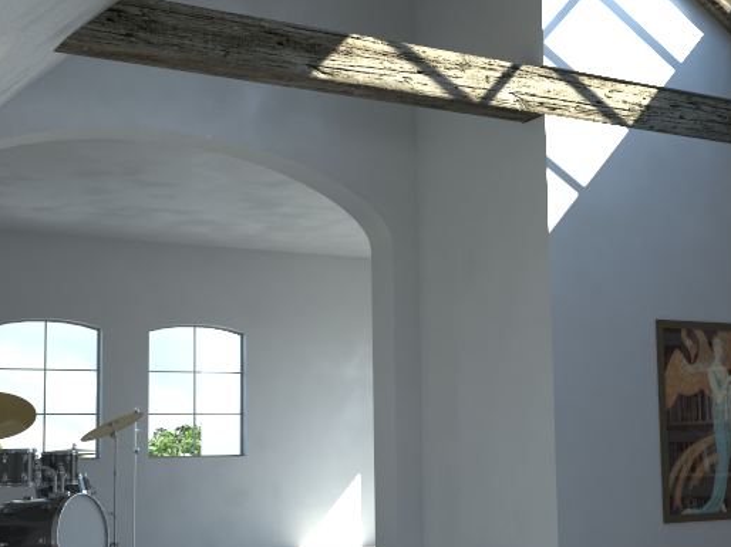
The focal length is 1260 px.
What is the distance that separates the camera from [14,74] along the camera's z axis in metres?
5.10

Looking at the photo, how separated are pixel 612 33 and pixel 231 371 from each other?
6.69 meters

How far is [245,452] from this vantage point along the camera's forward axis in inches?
480

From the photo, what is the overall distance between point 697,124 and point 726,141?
8.7 inches

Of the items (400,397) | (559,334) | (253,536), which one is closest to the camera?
(559,334)

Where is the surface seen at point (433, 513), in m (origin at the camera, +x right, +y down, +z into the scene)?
(0.38, 1.34, 6.99)

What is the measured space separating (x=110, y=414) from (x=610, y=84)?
662 centimetres

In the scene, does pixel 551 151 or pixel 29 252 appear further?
pixel 29 252

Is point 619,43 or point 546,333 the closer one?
point 546,333

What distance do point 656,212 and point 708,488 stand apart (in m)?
1.47

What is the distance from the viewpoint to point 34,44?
14.9 feet

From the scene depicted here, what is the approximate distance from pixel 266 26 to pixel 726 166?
108 inches

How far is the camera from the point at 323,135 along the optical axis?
280 inches

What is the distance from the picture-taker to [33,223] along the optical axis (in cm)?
1106

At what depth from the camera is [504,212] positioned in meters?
6.54

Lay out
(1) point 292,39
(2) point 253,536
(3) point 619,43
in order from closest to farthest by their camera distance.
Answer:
1. (1) point 292,39
2. (3) point 619,43
3. (2) point 253,536

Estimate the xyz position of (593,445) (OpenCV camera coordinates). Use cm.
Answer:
(113, 85, 614)

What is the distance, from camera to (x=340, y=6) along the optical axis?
728 cm

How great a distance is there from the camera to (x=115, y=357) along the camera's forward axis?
11.7 meters

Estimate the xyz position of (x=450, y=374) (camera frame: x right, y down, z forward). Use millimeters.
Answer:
(466, 556, 6915)

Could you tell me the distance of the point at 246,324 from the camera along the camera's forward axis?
40.5 feet

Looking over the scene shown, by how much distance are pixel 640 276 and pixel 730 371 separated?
30.4 inches

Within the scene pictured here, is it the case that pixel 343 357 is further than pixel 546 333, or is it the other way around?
pixel 343 357
